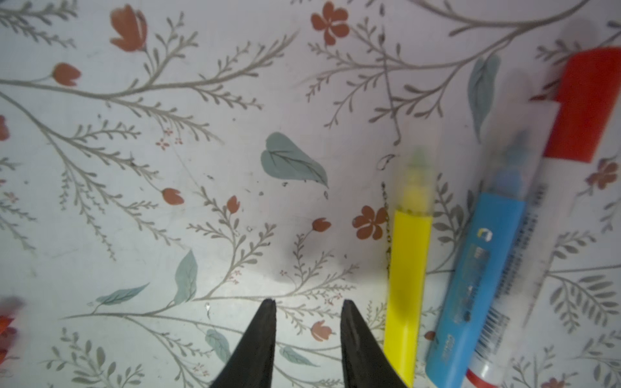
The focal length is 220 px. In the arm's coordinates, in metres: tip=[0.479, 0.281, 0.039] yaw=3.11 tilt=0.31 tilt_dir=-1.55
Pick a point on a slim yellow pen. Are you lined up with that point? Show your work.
Slim yellow pen: at (408, 262)
Spot straight below the gripper: (306, 290)
Offset right in the picture ≈ 0.045 m
Offset up in the picture ≈ 0.020 m
Picture right, in the arm's axes = (cos(yaw), sin(yaw)) = (cos(3.11), sin(3.11)) = (-1.000, 0.032)
Picture up, in the arm's axes = (-sin(yaw), cos(yaw)) = (-0.032, -1.000)
Move = offset right × picture right + offset up × picture up = 0.045 × (-1.000, 0.032) + 0.020 × (-0.032, -1.000) = (-0.046, -0.019) m
Goal = tip + move = (0.479, 0.281) + (-0.046, -0.019) = (0.433, 0.262) m
Length of the move = √((-0.046)² + (-0.019)²) = 0.050 m
Lined up (within 0.02 m)? 0.050 ≥ 0.02, so no
